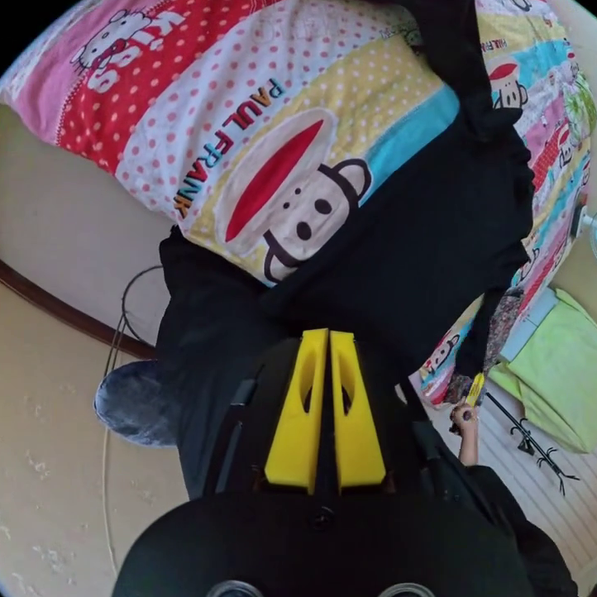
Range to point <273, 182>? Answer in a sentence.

The depth is 25.1 centimeters.

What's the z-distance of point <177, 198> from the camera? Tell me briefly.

About 22.7 centimeters from the camera.

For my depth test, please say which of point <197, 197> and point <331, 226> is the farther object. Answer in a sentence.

Point <331, 226> sits farther back.

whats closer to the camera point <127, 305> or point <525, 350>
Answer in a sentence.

Pretty sure it's point <127, 305>.

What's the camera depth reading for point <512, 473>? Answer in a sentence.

Its depth is about 110.9 centimeters.

